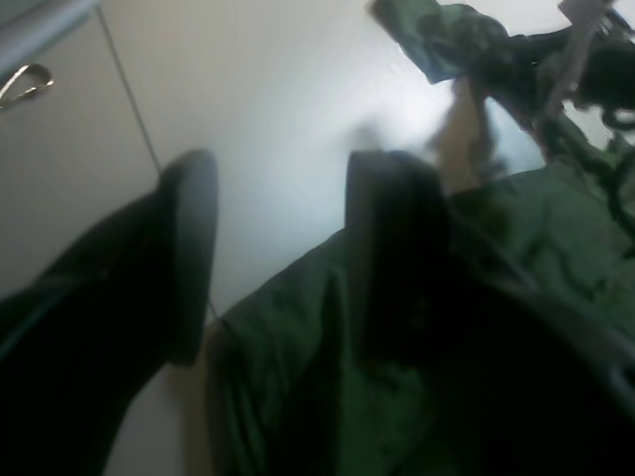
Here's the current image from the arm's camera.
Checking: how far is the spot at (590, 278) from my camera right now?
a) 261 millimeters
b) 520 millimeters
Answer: b)
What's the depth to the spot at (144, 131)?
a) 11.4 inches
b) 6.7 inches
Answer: a)
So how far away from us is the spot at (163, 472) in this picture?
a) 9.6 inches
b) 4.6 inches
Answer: a)
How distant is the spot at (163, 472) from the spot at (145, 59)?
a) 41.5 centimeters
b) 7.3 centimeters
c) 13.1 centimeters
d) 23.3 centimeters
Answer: d)
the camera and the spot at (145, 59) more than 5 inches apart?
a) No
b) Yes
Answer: b)
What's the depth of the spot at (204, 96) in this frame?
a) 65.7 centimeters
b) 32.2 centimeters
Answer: b)
